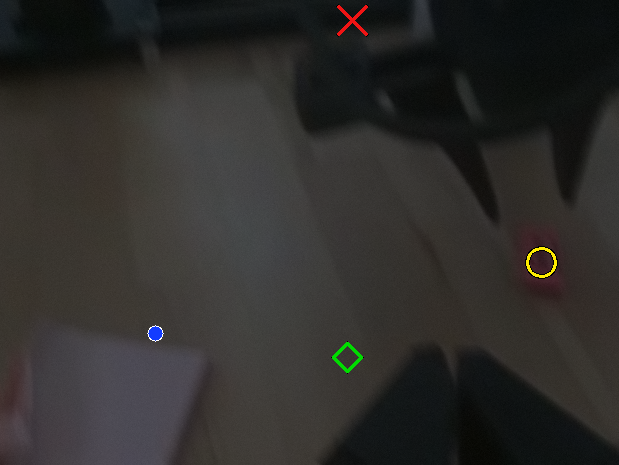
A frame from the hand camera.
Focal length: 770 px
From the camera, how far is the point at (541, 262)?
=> 37 cm
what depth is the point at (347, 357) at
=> 34 cm
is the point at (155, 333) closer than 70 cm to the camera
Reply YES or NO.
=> YES
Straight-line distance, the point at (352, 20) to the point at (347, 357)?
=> 33 cm
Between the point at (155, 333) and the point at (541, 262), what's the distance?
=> 19 cm
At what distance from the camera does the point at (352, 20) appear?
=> 59 cm
